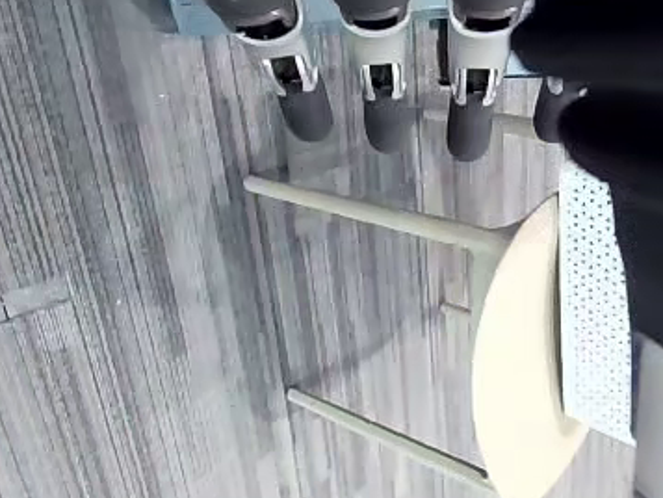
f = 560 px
I want the one farther from the camera, the surface at (324,264) or the surface at (457,36).
A. the surface at (324,264)
B. the surface at (457,36)
A.
The surface at (145,357) closer than 22 in to the lens?
A. Yes
B. No
B.
which is nearer, the surface at (448,268) or the surface at (114,186)
A. the surface at (114,186)
B. the surface at (448,268)
A.
the depth at the surface at (77,335)?
A. 98.3 in
B. 185.5 in
C. 52.1 in
D. 27.6 in
D.
depth of the surface at (208,157)
A. 30.1 in
B. 9.1 in
C. 16.5 in
A.
